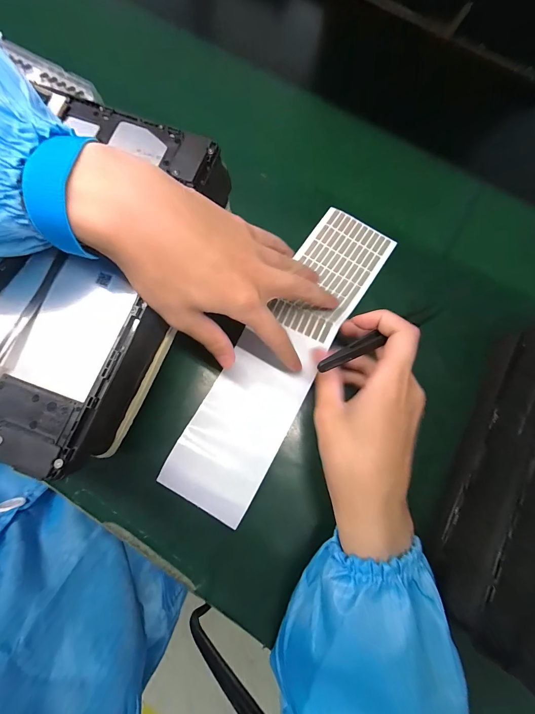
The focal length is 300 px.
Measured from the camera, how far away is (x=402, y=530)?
0.667 ft

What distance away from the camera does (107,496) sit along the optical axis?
0.27 metres

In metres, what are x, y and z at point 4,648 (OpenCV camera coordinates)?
(-0.150, 0.167, 0.173)

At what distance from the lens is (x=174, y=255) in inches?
6.43

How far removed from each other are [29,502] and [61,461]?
6.15 inches

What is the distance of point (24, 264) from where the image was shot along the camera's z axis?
0.19 meters

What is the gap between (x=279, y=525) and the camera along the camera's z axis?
9.96 inches

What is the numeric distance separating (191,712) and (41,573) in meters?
0.82

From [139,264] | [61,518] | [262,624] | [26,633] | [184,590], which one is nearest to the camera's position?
[139,264]

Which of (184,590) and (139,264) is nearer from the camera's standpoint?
(139,264)

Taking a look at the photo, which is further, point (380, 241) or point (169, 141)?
point (380, 241)

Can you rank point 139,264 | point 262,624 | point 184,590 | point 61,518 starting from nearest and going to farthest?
point 139,264, point 262,624, point 61,518, point 184,590

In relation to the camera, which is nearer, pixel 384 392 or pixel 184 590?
pixel 384 392

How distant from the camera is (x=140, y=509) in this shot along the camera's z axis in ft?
0.87

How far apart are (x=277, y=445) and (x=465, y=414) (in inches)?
6.79

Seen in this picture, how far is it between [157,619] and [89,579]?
0.20 m

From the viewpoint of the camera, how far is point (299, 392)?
0.894ft

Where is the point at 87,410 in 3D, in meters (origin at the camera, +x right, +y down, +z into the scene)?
(-0.104, 0.031, 0.174)

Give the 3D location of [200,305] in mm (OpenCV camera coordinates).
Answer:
(-42, -32, 187)

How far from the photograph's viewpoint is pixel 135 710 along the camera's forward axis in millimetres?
195

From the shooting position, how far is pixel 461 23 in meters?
0.39

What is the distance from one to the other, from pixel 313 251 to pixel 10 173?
24.3 cm

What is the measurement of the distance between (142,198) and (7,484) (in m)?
0.29
